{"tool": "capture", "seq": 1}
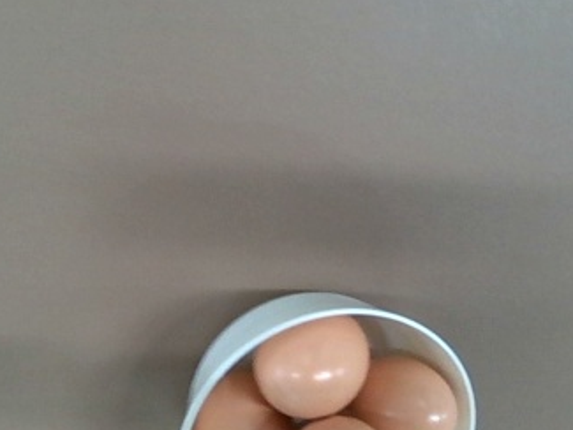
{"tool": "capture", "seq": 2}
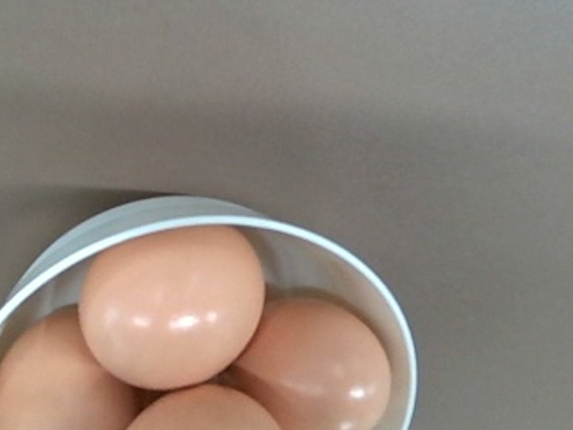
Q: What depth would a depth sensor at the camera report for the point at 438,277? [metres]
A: About 0.230 metres
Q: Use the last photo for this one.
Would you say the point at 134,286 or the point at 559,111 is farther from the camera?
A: The point at 559,111
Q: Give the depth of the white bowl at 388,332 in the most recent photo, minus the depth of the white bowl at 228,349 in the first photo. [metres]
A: -0.080 metres
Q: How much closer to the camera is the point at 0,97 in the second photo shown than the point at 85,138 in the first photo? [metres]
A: 0.082 metres
